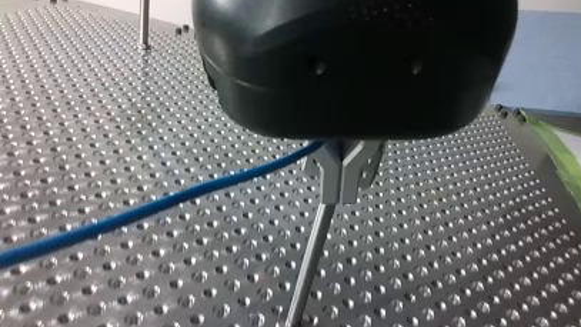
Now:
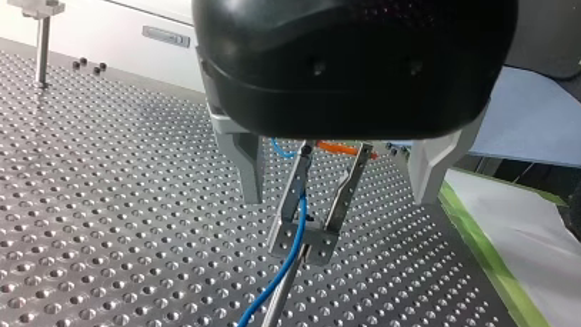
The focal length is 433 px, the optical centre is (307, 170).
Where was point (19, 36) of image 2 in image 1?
[133, 7]
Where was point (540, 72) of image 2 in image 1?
out of view
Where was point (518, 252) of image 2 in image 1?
out of view
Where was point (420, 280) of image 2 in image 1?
[517, 245]
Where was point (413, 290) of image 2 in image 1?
[506, 255]
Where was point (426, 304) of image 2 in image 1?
[520, 271]
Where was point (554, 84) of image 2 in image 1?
out of view
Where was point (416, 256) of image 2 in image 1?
[515, 220]
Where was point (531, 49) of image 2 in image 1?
out of view
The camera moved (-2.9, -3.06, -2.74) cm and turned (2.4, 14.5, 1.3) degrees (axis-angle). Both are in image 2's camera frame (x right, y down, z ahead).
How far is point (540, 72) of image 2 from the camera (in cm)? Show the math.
In image 1: out of view, so can't triangulate
Estimated depth ≈ 121.5 cm
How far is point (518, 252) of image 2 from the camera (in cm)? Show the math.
In image 1: out of view, so can't triangulate
Estimated depth ≈ 56.0 cm
